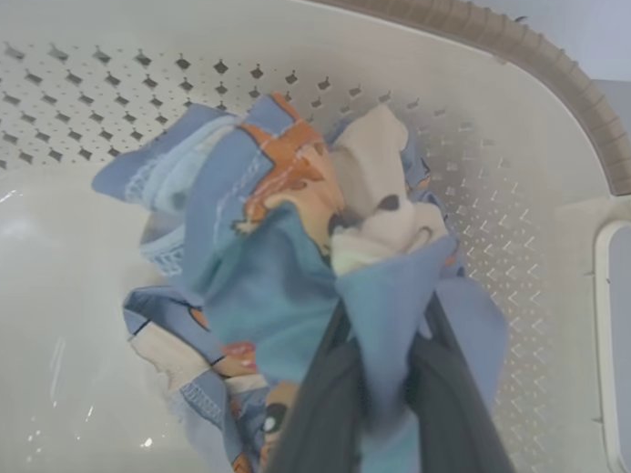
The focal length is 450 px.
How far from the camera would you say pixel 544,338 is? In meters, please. 0.161 m
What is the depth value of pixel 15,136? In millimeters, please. 177 mm
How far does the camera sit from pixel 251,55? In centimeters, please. 13.8 cm
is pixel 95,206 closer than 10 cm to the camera no
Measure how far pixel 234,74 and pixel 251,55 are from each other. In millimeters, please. 10 mm
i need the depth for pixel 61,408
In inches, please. 9.7 in
